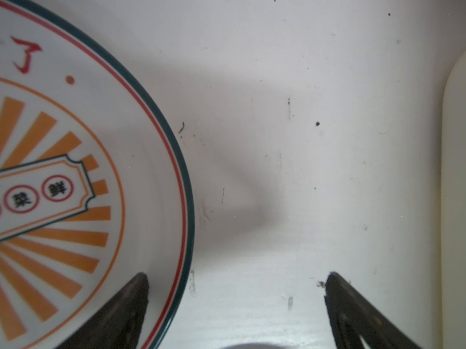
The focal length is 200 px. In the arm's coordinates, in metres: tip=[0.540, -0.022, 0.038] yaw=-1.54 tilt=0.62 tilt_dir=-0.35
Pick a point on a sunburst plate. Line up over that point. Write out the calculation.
Sunburst plate: at (48, 187)
Going straight down, the gripper lands at: (224, 267)
Error right in the image ≈ -0.088 m
Error up in the image ≈ 0.043 m
Image right, in the arm's axes = (cos(yaw), sin(yaw)) = (cos(-1.54), sin(-1.54)) = (0.031, -1.000)
Image up, in the arm's axes = (-sin(yaw), cos(yaw)) = (1.000, 0.031)
Move = error right × image right + error up × image up = -0.088 × (0.031, -1.000) + 0.043 × (1.000, 0.031) = (0.040, 0.089) m
Target = tip + move = (0.540, -0.022) + (0.040, 0.089) = (0.580, 0.067) m
Distance to move = √(0.040² + 0.089²) = 0.098 m
Lined up already (within 0.02 m)? 0.098 ≥ 0.02, so no
